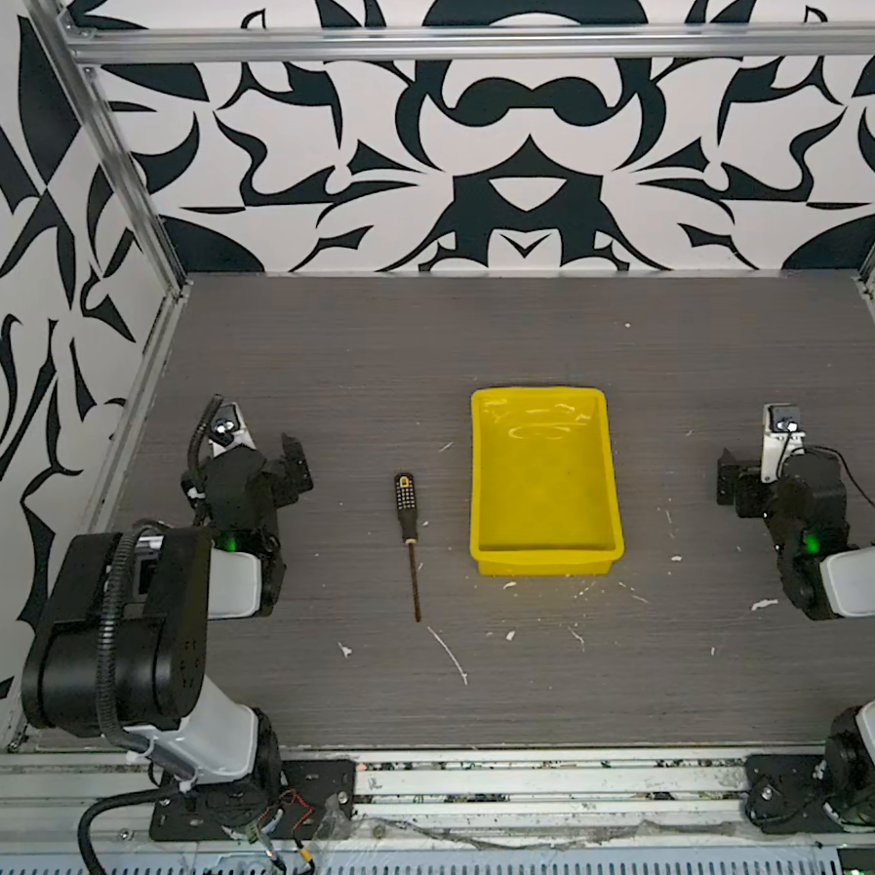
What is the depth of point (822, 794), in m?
0.739
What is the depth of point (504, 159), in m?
1.121
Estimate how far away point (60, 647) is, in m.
0.458
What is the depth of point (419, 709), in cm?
81.9
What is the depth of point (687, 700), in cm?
81.9
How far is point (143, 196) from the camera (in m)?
1.138
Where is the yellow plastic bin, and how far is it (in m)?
(544, 496), 0.971 m
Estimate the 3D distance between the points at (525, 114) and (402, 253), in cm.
32.8
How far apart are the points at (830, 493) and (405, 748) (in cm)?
51.3
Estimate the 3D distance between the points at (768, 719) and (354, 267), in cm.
89.7
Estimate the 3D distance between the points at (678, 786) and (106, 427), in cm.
89.7
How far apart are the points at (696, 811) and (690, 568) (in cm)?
26.1
